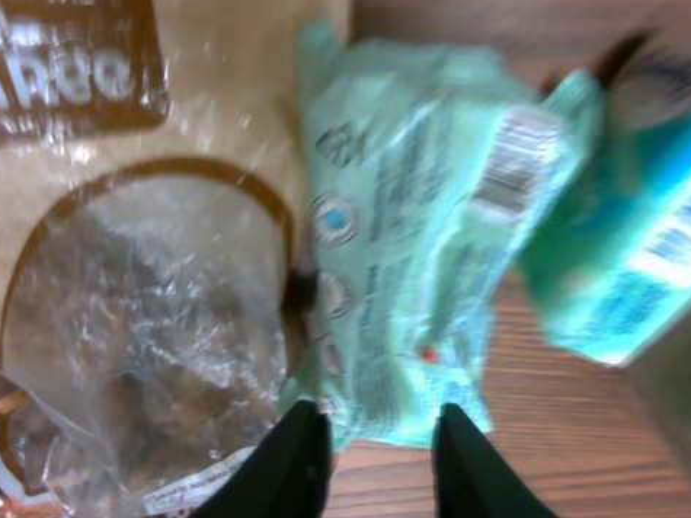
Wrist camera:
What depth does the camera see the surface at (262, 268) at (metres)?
0.140
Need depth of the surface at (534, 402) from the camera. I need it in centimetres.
19.1
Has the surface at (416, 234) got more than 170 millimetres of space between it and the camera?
no
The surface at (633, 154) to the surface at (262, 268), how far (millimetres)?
101
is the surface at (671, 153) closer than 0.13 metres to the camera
yes
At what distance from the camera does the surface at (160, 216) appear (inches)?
5.1
